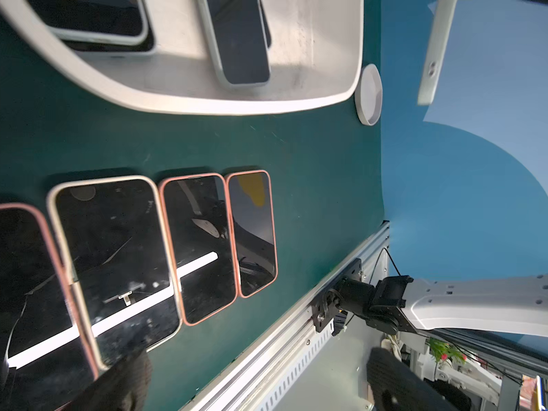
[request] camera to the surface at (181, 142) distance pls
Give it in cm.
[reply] 22.7 centimetres
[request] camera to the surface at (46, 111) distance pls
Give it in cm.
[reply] 15.4 centimetres
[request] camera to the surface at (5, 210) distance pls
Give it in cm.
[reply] 13.7 centimetres
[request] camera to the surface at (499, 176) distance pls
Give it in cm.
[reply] 52.8 centimetres
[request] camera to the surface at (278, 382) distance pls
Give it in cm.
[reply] 36.3 centimetres
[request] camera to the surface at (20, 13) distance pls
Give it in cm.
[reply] 9.3 centimetres
